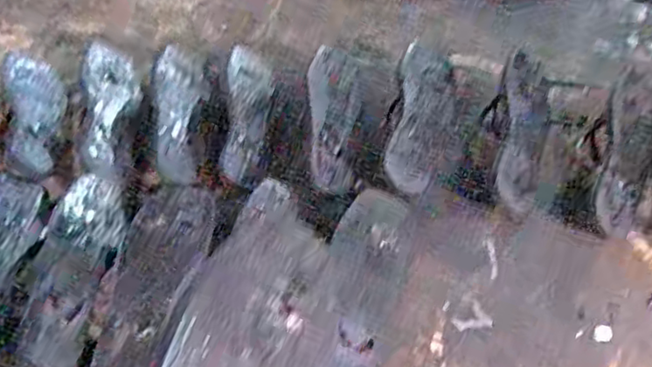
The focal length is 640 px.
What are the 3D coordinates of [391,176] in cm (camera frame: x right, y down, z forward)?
(7.5, -0.9, 73.7)

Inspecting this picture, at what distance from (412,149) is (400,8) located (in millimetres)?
345

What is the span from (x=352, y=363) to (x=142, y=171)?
0.361 m

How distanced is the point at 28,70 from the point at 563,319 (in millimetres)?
763

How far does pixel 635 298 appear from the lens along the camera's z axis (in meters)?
0.636

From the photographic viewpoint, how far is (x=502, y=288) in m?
0.667

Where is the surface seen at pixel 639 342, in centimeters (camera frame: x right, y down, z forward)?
(29.7, 15.1, 60.9)

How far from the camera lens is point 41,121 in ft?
2.816

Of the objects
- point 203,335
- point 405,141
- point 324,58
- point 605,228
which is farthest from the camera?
point 324,58

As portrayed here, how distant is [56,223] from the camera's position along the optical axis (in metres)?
0.704

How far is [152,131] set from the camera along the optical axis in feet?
2.716

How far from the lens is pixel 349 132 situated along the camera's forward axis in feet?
2.609

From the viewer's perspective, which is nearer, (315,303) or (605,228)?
(315,303)

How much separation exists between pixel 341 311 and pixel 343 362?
4.9cm

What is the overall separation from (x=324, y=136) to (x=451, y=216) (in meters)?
0.181

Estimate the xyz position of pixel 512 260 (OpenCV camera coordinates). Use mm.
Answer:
(199, 83, 684)

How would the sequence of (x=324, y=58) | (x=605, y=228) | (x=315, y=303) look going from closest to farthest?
1. (x=315, y=303)
2. (x=605, y=228)
3. (x=324, y=58)

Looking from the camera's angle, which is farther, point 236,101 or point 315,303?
point 236,101

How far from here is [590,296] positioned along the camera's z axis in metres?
0.643

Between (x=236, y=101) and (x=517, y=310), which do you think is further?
(x=236, y=101)

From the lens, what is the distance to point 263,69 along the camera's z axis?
85.6 centimetres

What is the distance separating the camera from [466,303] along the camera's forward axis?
659 millimetres

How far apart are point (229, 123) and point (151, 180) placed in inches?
4.90
